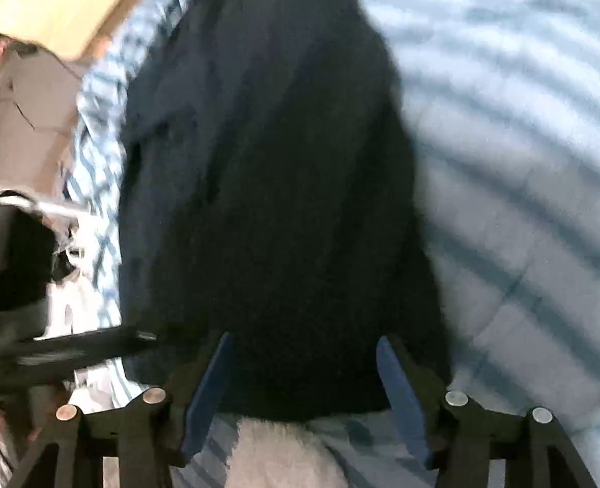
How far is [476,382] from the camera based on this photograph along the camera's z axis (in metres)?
0.123

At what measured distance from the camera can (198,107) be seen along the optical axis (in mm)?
262

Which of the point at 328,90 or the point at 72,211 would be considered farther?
the point at 72,211

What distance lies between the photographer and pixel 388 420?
0.143 m

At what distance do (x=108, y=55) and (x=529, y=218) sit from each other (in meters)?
0.607

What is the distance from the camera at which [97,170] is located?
15.02 inches

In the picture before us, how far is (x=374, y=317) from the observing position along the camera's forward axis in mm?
154

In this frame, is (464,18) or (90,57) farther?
(90,57)

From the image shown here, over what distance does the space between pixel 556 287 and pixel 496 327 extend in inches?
1.43

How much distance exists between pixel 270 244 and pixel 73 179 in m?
0.421

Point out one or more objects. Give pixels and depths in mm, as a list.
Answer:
- blue-and-white striped bed cover (552,163): 118 mm
- garment (277,183): 195 mm

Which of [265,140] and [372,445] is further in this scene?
[265,140]

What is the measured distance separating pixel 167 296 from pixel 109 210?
20.4 cm

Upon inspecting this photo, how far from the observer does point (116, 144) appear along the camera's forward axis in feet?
1.132

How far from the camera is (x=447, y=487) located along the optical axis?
0.044 m

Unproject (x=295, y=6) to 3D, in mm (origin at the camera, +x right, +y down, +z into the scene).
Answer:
(-4, -203, 214)

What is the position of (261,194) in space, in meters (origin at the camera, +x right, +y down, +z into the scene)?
(-0.025, -0.032, 0.200)

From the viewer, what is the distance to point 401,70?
0.175 metres
